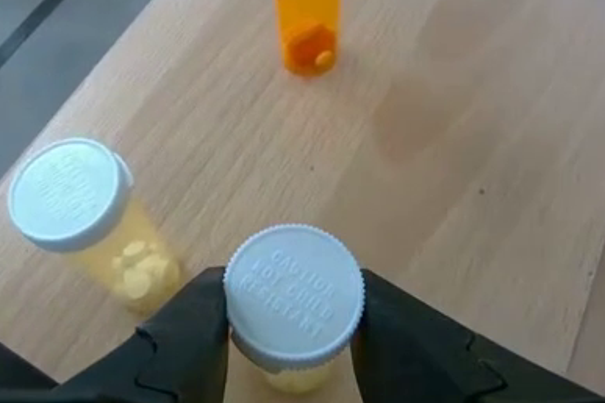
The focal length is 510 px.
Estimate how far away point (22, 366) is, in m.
0.13
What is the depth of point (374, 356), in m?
0.09
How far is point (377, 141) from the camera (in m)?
0.17
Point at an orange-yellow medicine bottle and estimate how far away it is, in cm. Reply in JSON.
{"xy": [315, 27], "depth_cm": 17.7}
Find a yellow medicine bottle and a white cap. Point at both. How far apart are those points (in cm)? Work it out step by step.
Yellow medicine bottle: at (78, 214), depth ≈ 10.9 cm
White cap: at (294, 285), depth ≈ 9.4 cm
Offset across the image ≈ 4.7 cm
Depth offset = 10.9 - 9.4 = 1.5 cm
Total distance = √(offset across the image² + depth offset²) = √(4.7² + 1.5²) = 4.9 cm
